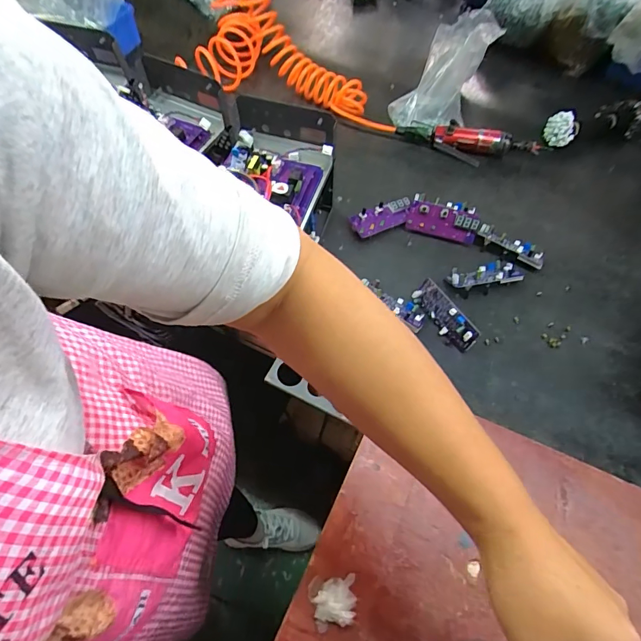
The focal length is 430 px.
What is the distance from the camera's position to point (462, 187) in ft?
2.597

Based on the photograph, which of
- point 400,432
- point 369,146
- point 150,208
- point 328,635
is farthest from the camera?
point 369,146

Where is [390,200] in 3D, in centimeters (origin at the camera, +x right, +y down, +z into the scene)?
(12.0, -20.7, 74.1)

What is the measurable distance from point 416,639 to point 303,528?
749mm

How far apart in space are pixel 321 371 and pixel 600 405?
0.500 metres

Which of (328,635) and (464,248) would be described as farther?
(464,248)

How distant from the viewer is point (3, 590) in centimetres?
18.4

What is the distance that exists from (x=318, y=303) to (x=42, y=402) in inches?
6.13

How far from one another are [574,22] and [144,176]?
116.1 cm

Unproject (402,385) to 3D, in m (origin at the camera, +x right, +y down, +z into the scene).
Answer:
(0.052, 0.041, 0.271)

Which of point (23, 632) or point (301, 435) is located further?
point (301, 435)

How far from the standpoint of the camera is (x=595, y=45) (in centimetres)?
90.8

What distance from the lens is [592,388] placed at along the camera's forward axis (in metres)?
0.609

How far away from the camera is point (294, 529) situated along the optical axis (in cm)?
110.3

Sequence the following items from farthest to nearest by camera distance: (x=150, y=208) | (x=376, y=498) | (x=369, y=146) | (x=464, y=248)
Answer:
(x=369, y=146) > (x=464, y=248) > (x=376, y=498) > (x=150, y=208)

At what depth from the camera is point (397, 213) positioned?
74.1cm

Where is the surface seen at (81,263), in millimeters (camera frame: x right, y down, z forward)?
(-101, -24, 182)

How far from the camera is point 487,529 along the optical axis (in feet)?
0.853

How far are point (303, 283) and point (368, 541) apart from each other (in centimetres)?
32.9

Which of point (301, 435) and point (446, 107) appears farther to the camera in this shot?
point (301, 435)

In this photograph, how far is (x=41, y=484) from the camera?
0.191 m

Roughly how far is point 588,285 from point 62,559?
75.2 cm

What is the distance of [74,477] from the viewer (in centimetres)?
21.0
